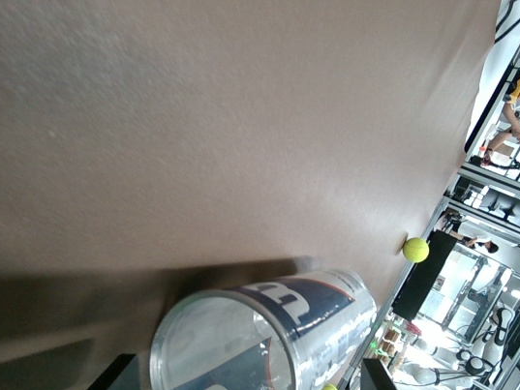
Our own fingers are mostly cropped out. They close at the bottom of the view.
Query: What is the forward (approach-axis) distance from the jaw tips to the can at <244, 355>?
Result: 4.3 cm
